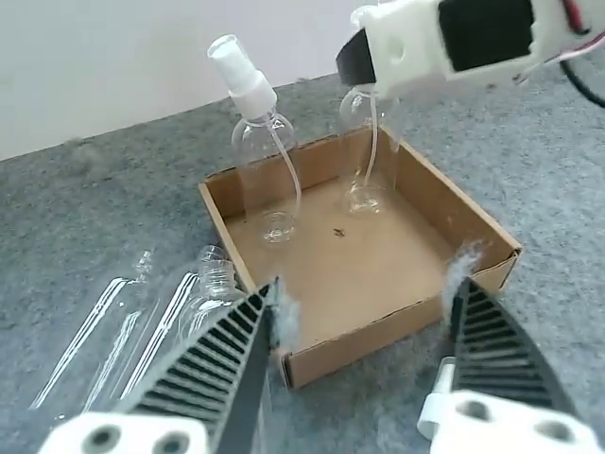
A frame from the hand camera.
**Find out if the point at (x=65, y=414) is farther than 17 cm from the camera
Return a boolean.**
true

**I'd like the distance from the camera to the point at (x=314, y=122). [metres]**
about 0.418 m

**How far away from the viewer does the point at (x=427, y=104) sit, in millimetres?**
about 429 mm

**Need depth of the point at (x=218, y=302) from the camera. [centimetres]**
about 21.4 cm

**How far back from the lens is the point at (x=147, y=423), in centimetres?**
about 7.5 cm

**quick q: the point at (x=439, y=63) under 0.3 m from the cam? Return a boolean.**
true

